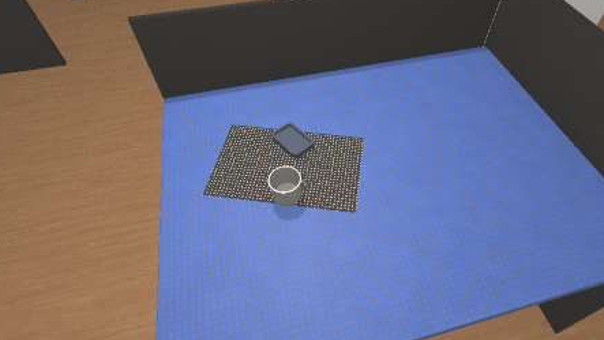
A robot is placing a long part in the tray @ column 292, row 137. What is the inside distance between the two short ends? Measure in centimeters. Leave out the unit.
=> 11
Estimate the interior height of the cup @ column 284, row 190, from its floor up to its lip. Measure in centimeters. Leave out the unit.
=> 7
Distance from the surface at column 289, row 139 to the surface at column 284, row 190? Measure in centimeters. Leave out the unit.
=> 19
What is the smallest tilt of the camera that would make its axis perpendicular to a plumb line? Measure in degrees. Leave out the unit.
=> 53
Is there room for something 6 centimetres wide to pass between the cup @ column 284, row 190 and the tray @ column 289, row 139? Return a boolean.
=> true
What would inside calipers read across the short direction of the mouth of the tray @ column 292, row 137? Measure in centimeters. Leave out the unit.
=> 7
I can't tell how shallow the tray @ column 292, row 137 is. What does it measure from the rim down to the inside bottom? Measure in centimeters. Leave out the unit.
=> 1
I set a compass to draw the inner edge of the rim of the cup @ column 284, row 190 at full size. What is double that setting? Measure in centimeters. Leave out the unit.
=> 8
